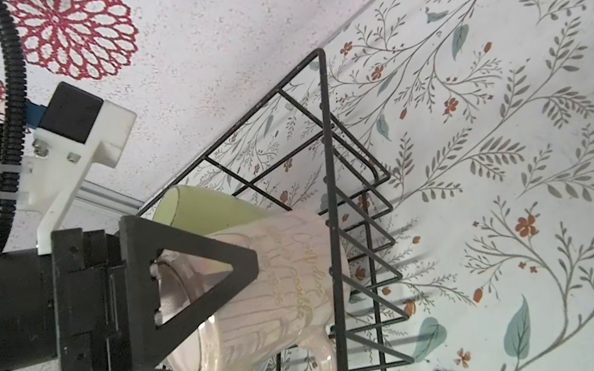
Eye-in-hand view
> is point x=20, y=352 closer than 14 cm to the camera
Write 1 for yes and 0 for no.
0
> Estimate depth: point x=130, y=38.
about 56.8 cm
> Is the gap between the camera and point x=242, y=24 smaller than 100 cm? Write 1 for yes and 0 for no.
1
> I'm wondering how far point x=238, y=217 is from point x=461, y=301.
about 20.7 cm
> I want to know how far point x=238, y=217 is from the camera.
about 38.7 cm
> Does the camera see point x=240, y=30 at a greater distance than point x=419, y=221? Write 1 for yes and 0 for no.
1
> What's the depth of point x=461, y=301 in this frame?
about 27.1 cm
